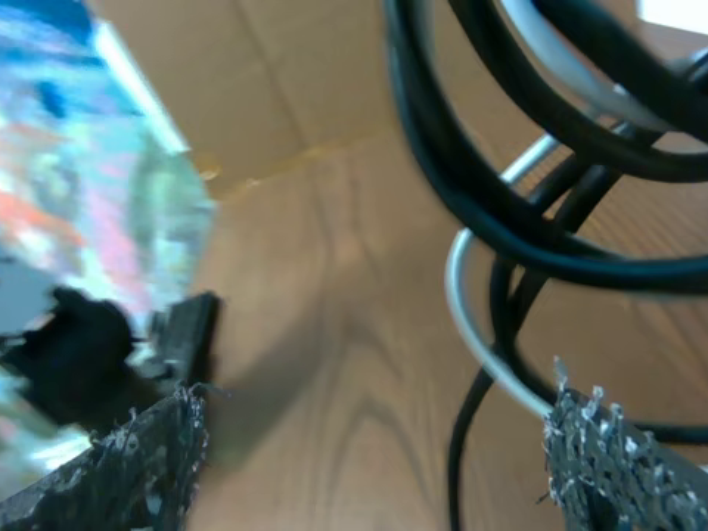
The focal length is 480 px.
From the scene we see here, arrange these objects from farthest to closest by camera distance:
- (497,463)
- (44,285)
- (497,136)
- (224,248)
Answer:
1. (224,248)
2. (497,136)
3. (44,285)
4. (497,463)

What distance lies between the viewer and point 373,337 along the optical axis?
17.50 inches

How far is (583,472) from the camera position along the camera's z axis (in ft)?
0.254

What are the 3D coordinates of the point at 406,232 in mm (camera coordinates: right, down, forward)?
(62, -39, 561)

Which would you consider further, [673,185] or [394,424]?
[673,185]

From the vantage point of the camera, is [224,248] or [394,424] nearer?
[394,424]

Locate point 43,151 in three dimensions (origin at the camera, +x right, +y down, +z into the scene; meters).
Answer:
(-0.552, -0.204, 0.849)

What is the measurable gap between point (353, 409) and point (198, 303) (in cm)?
27.9

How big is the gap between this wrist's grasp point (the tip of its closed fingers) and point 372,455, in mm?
275

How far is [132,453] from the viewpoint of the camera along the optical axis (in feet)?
0.266

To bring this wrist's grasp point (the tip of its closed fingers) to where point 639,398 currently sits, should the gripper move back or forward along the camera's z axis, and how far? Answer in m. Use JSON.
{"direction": "forward", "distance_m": 0.208}

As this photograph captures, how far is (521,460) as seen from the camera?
0.303 m

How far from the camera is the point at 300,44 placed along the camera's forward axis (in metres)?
0.784

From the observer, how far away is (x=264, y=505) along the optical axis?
35.2 cm

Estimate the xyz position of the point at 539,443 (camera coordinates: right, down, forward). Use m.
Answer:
(0.119, 0.115, 0.306)

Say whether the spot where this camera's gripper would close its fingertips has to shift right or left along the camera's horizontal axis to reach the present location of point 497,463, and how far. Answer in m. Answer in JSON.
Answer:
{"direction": "right", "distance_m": 0.092}

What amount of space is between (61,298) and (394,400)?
0.259 meters

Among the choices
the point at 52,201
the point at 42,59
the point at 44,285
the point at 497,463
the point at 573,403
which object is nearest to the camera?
the point at 573,403

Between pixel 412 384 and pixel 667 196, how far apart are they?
0.294 metres

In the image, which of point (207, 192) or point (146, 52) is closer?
point (146, 52)

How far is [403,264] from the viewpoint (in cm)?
51.4

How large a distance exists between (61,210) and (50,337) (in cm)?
68.5

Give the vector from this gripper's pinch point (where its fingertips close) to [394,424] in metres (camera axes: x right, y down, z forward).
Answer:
(0.030, 0.085, 0.267)

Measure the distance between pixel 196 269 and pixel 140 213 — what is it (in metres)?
0.304

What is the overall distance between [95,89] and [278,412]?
0.680 m

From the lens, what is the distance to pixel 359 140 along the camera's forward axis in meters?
0.856

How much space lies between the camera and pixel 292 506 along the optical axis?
13.45 inches
